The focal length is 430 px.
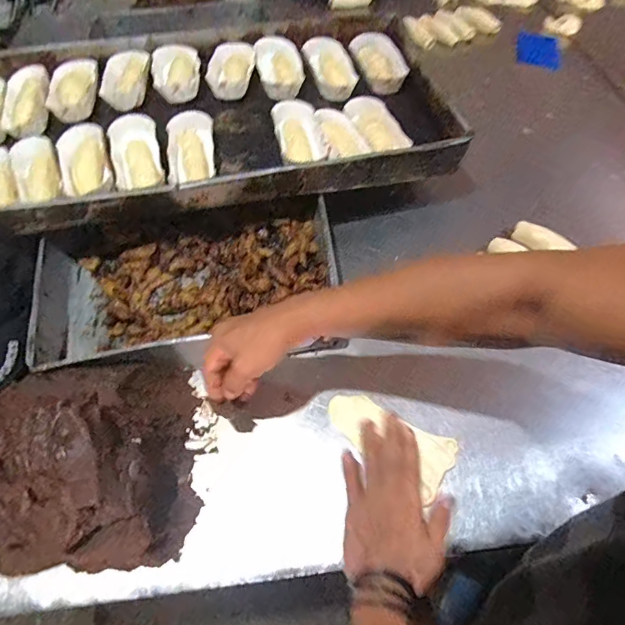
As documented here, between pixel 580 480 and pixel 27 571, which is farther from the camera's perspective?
pixel 580 480

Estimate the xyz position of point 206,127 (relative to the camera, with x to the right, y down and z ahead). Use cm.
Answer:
(-15.2, -26.6, 62.4)

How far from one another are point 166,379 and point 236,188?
254 millimetres

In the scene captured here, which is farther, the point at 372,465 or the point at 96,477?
the point at 372,465

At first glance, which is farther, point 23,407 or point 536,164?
point 536,164

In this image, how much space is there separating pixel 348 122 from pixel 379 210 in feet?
0.463

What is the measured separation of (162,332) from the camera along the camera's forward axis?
1.792 ft

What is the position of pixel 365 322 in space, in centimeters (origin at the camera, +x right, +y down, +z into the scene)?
(4.6, 0.9, 38.0)

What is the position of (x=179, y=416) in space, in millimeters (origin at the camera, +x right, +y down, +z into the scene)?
(-154, 120, 502)

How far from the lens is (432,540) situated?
41.6 cm

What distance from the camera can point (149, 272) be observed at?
599 mm

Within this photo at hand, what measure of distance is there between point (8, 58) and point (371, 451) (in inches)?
33.56

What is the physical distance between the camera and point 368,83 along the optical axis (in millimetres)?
751

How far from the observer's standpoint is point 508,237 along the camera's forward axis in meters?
0.623

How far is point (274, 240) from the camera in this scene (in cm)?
65.0

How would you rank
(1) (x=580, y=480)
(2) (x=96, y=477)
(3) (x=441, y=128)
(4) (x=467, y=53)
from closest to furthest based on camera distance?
(2) (x=96, y=477)
(1) (x=580, y=480)
(3) (x=441, y=128)
(4) (x=467, y=53)

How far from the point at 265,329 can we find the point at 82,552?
26.1cm

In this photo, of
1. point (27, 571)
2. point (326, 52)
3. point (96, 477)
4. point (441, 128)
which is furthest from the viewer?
point (326, 52)

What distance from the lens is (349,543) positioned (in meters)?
0.417

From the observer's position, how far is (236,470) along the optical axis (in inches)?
19.24

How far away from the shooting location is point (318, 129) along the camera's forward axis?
655 millimetres

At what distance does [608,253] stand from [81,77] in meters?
0.814

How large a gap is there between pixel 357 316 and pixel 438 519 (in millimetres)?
222
